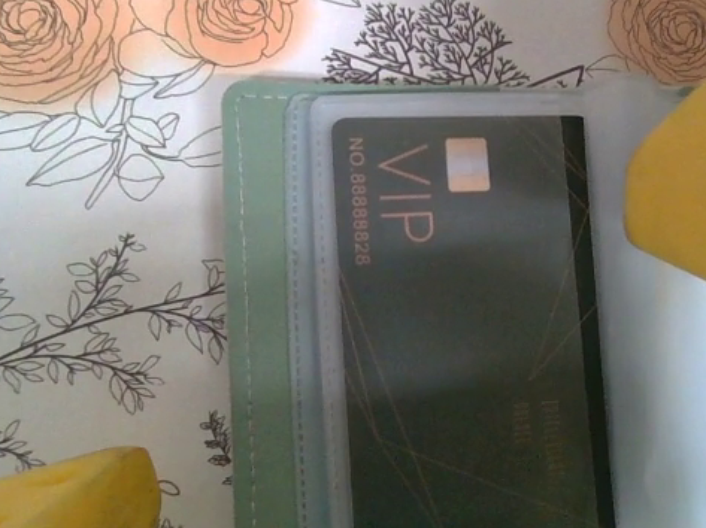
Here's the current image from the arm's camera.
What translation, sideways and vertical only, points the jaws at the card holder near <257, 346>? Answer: 3.7cm left / 0.6cm up
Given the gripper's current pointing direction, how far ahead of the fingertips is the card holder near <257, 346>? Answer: 2.6cm
